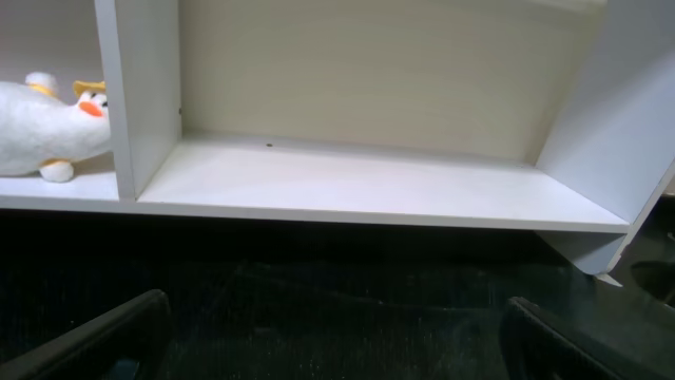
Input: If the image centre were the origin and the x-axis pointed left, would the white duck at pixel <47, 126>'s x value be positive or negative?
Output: positive
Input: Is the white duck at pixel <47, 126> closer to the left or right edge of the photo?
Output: left
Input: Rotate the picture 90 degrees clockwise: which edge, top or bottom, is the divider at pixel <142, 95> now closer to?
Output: top
